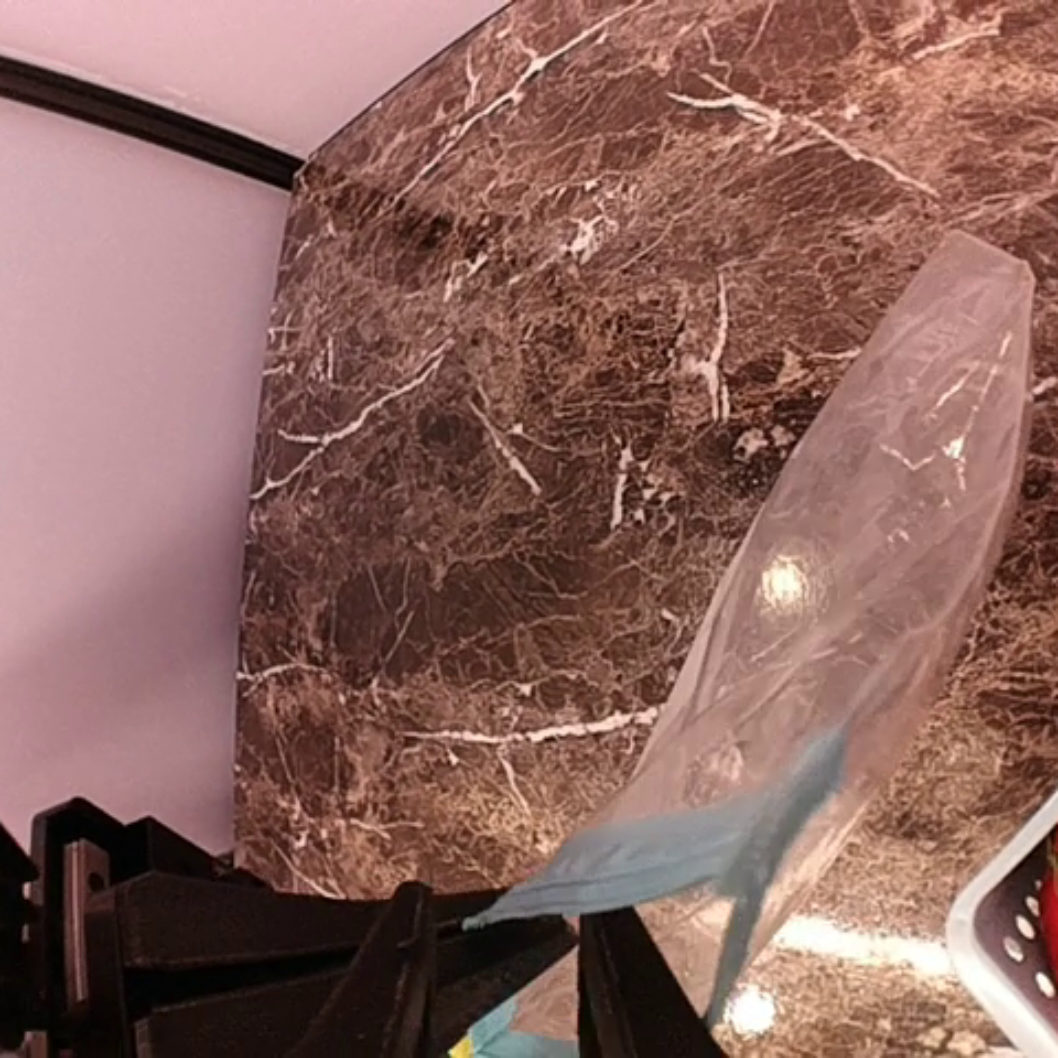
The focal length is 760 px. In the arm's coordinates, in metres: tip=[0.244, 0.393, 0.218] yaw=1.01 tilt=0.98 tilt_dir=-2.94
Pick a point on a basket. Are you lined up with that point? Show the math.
Basket: pixel (995, 931)
Where the gripper would land if it went straight down: (925, 753)
Offset right in the image ≈ 0.040 m
Offset up in the image ≈ -0.040 m
Image right, in the arm's axes = (cos(yaw), sin(yaw)) = (cos(1.01), sin(1.01)) = (0.532, 0.847)
Image up, in the arm's axes = (-sin(yaw), cos(yaw)) = (-0.847, 0.532)
Move = offset right × image right + offset up × image up = 0.040 × (0.532, 0.847) + (-0.040) × (-0.847, 0.532) = (0.055, 0.013) m
New position = tip + move = (0.244, 0.393) + (0.055, 0.013) = (0.299, 0.406) m
Distance to move = √(0.055² + 0.013²) = 0.057 m
Lined up (within 0.02 m)? 0.057 ≥ 0.02, so no
